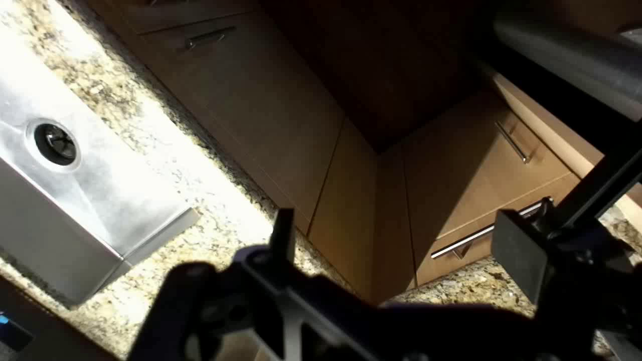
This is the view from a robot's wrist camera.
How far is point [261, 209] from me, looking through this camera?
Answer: Approx. 52.9 cm.
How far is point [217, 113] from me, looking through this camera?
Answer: Approx. 55.7 cm.
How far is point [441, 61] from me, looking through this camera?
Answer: Approx. 111.6 cm.
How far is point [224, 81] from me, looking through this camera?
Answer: Approx. 63.7 cm.
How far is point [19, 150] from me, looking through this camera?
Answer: Approx. 71.2 cm.
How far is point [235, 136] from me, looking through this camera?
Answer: Approx. 56.6 cm.
